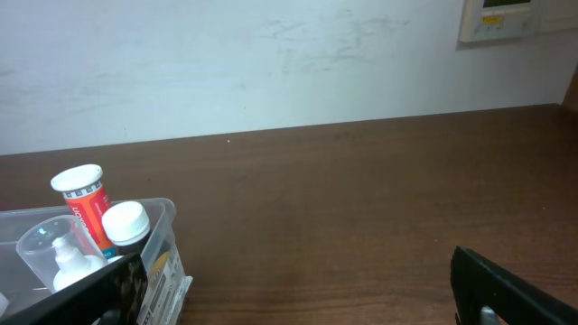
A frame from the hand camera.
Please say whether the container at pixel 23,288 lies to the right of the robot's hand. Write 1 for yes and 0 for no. 0
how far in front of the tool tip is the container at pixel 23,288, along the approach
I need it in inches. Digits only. 6.0
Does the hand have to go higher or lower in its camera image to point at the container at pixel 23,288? down
